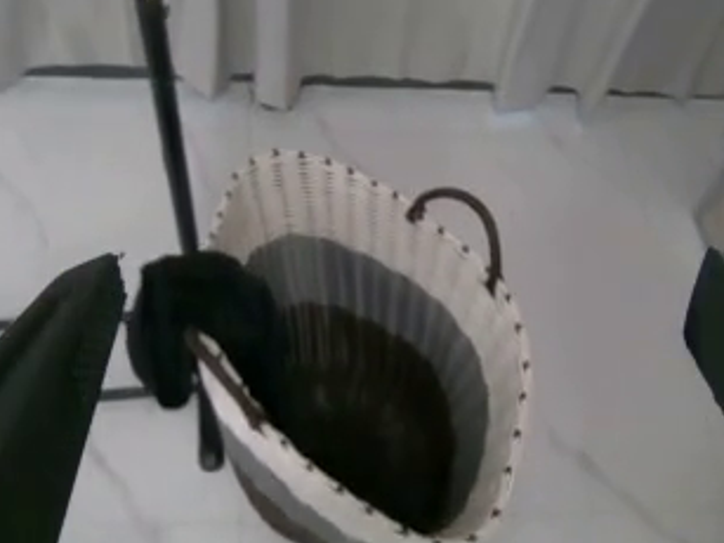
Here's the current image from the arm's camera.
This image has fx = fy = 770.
Point column 383, row 364 appears at a camera distance of 1.21 meters.
Point column 246, row 258 appears at a camera distance of 1.00 meters.
Point column 295, row 22 appears at a camera distance of 1.41 meters.
Point column 265, row 352 appears at a camera distance of 0.86 meters.
Point column 548, row 383 appears at a camera distance of 1.33 meters.
Point column 633, row 72 appears at a camera distance of 1.67 meters.
The straight-line distance between point column 633, row 72 and point column 659, row 116 is 0.12 meters.
Point column 659, row 116 appears at a camera distance of 1.70 meters.
